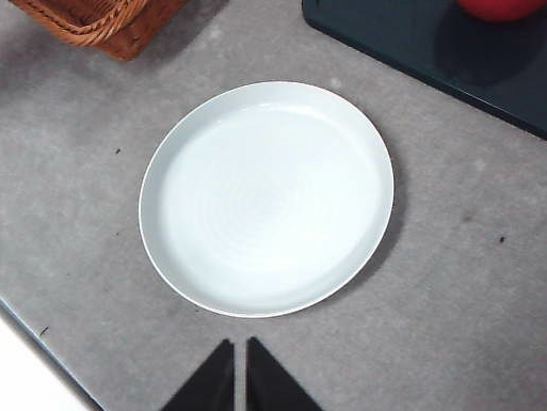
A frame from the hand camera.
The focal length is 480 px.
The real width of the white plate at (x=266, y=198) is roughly 18.4 cm.
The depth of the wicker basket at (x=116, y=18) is 38.2 cm.
